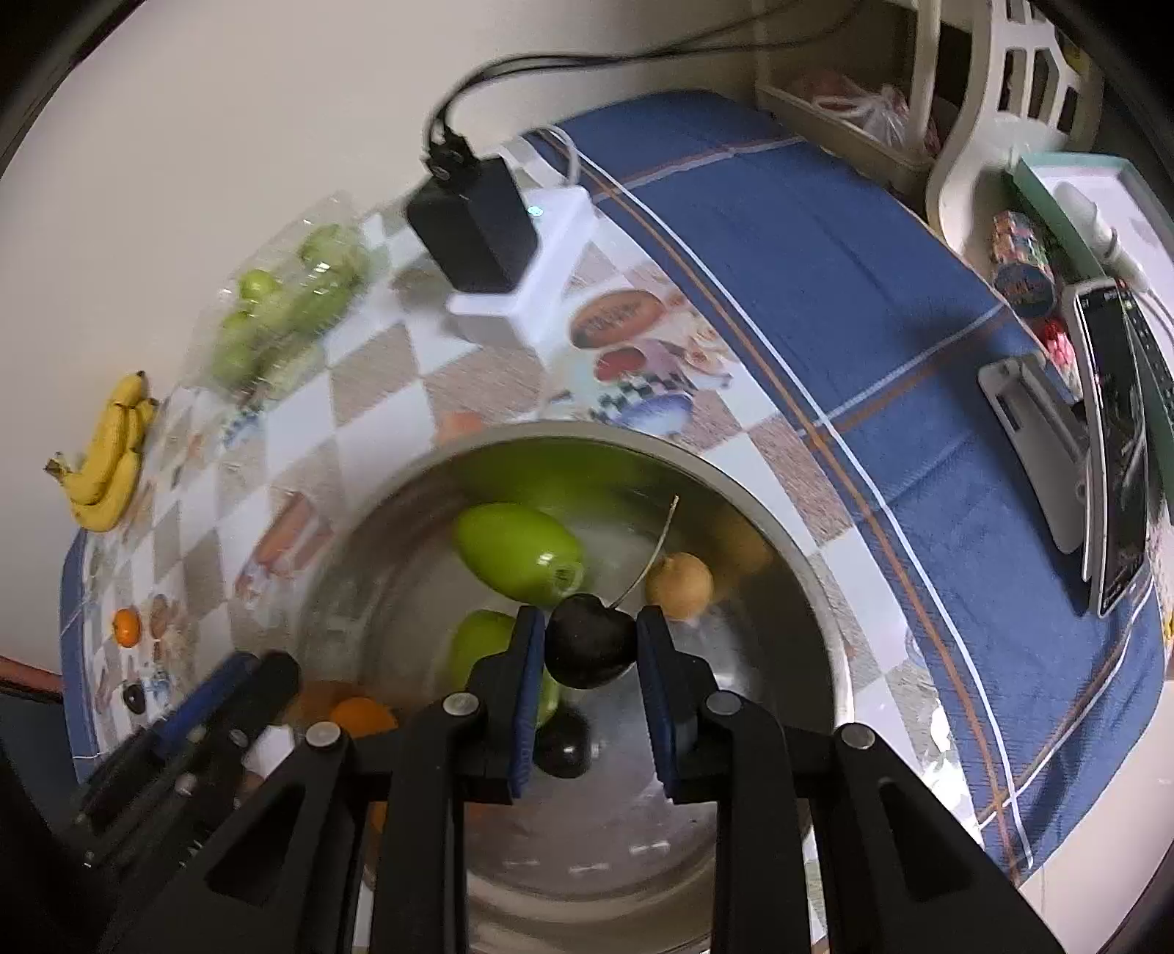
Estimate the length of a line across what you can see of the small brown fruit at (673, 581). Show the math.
True size ≈ 2.5 cm
Opposite edges: (654, 566), (707, 607)
Size in pixels = √((707 - 654)² + (607 - 566)²) = 67 px
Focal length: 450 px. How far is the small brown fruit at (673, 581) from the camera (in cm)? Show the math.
Distance from the camera = focal length · true size / size in pixels = 450 · 2.5 / 67 = 16.8 cm
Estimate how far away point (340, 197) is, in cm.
27.5
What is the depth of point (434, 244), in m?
0.180
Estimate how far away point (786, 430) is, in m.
0.188
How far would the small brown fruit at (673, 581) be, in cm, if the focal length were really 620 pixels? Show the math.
Distance from the camera = focal length · true size / size in pixels = 620 · 2.5 / 67 = 23.1 cm
